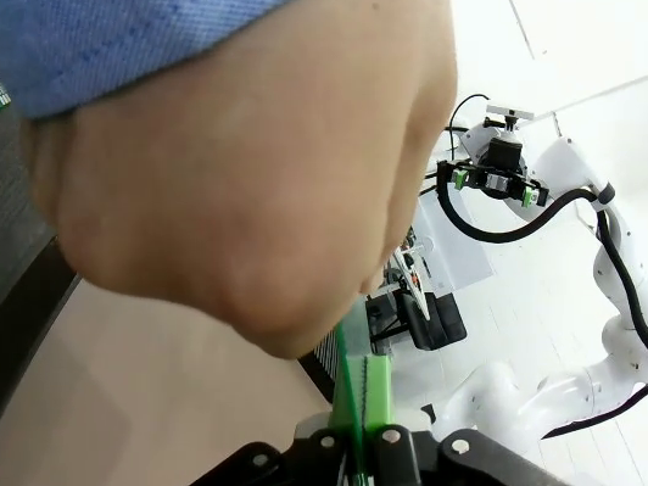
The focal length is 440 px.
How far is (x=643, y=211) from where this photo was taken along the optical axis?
3.71 meters

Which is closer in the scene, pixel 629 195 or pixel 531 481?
pixel 531 481

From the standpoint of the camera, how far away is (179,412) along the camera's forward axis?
30.9 cm

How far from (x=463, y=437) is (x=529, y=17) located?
169.93 inches

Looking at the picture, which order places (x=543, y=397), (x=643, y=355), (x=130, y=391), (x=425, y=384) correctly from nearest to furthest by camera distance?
1. (x=130, y=391)
2. (x=643, y=355)
3. (x=543, y=397)
4. (x=425, y=384)

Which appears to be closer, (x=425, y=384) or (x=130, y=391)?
(x=130, y=391)

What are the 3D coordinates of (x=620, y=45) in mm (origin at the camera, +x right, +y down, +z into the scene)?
(2882, -1962, 3321)

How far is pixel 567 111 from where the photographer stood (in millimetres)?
3771

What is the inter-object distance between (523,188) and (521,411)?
43.8 centimetres

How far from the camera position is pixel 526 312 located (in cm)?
363.7

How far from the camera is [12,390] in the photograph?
0.18m

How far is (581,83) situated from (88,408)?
15.123 ft

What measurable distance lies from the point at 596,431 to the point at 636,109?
3229 millimetres

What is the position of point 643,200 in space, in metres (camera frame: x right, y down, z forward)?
(3.383, -0.489, 3.812)

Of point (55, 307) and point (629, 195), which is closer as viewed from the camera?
point (55, 307)

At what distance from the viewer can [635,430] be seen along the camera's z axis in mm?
2246

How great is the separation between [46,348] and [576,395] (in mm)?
876

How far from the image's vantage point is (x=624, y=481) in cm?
203.1

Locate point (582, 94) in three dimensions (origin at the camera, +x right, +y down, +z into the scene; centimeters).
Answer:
(252.9, -148.2, 365.5)

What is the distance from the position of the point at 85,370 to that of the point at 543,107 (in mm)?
4447

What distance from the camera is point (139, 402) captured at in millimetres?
275

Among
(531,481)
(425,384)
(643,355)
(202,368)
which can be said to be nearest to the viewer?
(531,481)

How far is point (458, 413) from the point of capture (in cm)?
82.0
